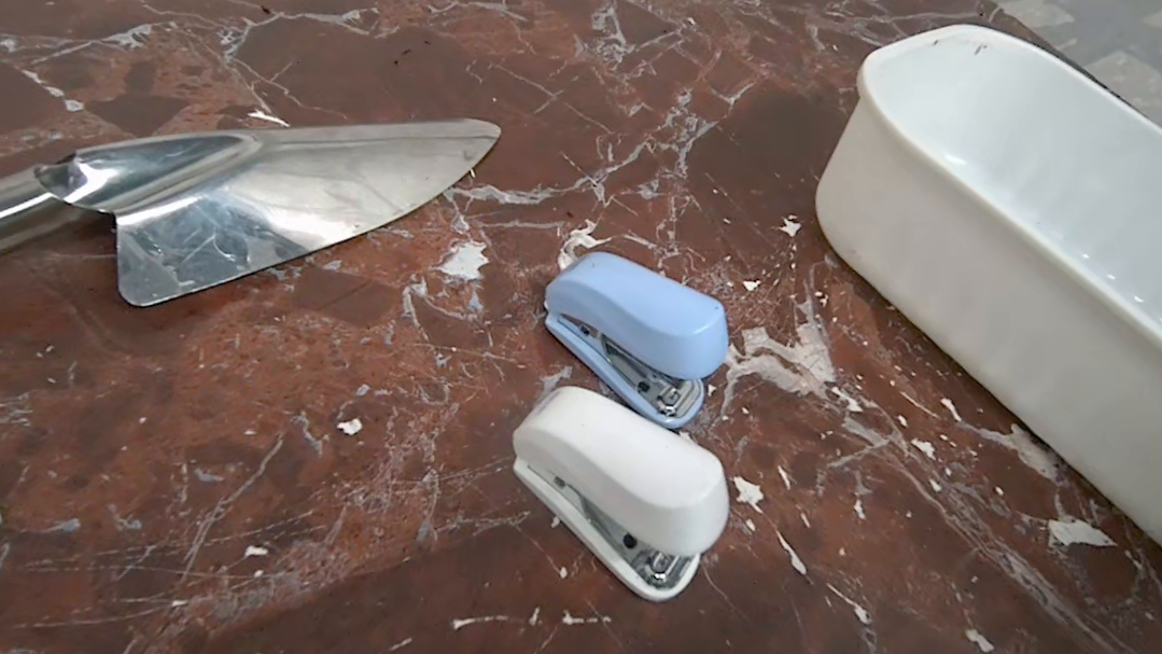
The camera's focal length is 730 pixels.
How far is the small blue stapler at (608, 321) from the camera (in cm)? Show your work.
True size ≈ 6.0 cm
Edge pixels: (547, 290), (710, 374)
Size in pixels = √((710 − 547)² + (374 − 290)²) = 183 px
Depth = focal length × true size ÷ size in pixels = 730 × 6.0 ÷ 183 = 23.9 cm
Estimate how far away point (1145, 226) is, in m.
0.352
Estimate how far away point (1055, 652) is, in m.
0.233
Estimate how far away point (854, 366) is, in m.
0.288
